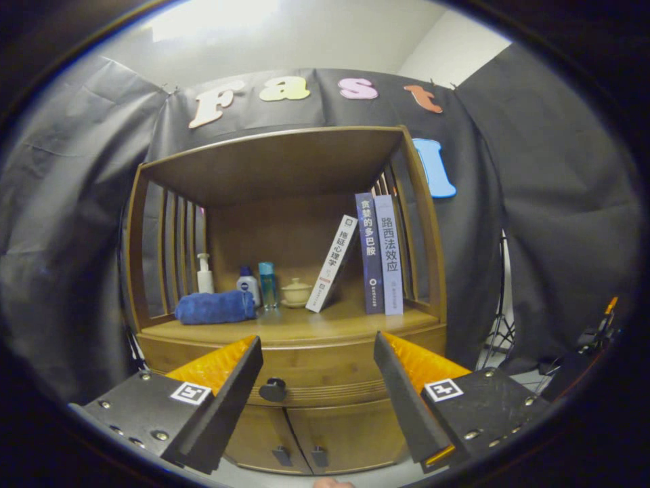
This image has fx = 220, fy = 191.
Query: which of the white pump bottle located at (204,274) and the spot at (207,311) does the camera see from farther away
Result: The white pump bottle located at (204,274).
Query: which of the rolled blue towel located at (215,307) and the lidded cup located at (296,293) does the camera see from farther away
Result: The lidded cup.
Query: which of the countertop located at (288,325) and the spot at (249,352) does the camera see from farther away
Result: The countertop located at (288,325).
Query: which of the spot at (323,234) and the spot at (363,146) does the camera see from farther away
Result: The spot at (323,234).
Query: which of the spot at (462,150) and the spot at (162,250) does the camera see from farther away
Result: The spot at (462,150).
